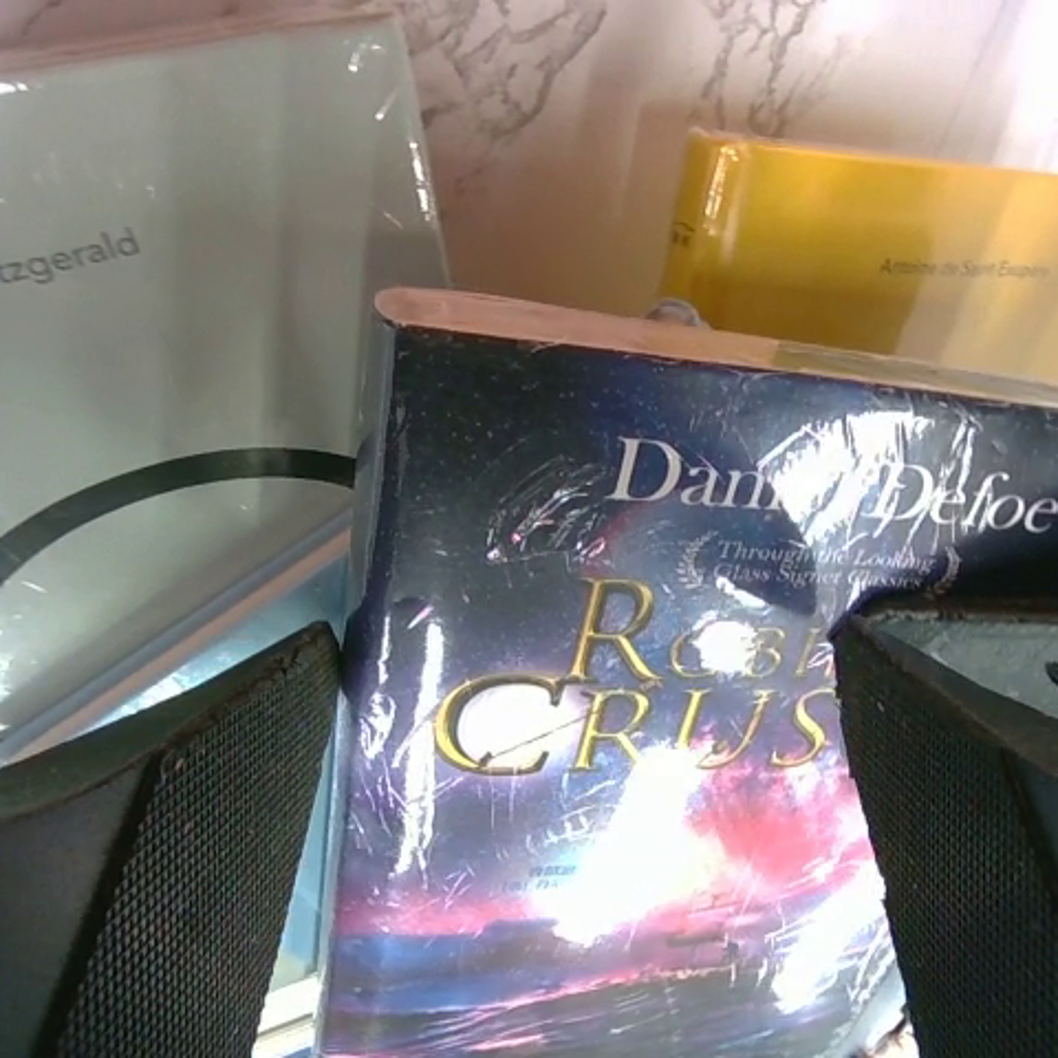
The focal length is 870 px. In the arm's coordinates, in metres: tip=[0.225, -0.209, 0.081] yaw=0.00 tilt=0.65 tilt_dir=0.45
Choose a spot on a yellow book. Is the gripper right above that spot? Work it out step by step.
Yellow book: pixel (997, 270)
Where the gripper would land: (580, 640)
Gap right in the image ~ 0.137 m
Gap up in the image ~ 0.033 m
Image right, in the arm's axes = (cos(yaw), sin(yaw)) = (cos(0.00), sin(0.00)) = (1.000, 0.000)
Image up, in the arm's axes = (-sin(yaw), cos(yaw)) = (0.000, 1.000)
Move = gap right * image right + gap up * image up = 0.137 * (1.000, 0.000) + 0.033 * (0.000, 1.000) = (0.137, 0.033) m
Target = tip + move = (0.225, -0.209) + (0.137, 0.033) = (0.362, -0.176) m
Length of the move = sqrt(0.137**2 + 0.033**2) = 0.141 m
Lined up (within 0.02 m)? 0.141 >= 0.02, so no
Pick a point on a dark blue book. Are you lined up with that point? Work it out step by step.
Dark blue book: pixel (629, 516)
Where the gripper would land: (580, 640)
Gap right in the image ~ 0.005 m
Gap up in the image ~ 0.026 m
Image right, in the arm's axes = (cos(yaw), sin(yaw)) = (cos(0.00), sin(0.00)) = (1.000, 0.000)
Image up, in the arm's axes = (-sin(yaw), cos(yaw)) = (0.000, 1.000)
Move = gap right * image right + gap up * image up = 0.005 * (1.000, 0.000) + 0.026 * (0.000, 1.000) = (0.005, 0.026) m
Target = tip + move = (0.225, -0.209) + (0.005, 0.026) = (0.230, -0.183) m
Length of the move = sqrt(0.005**2 + 0.026**2) = 0.026 m
Lined up (within 0.02 m)? 0.026 >= 0.02, so no
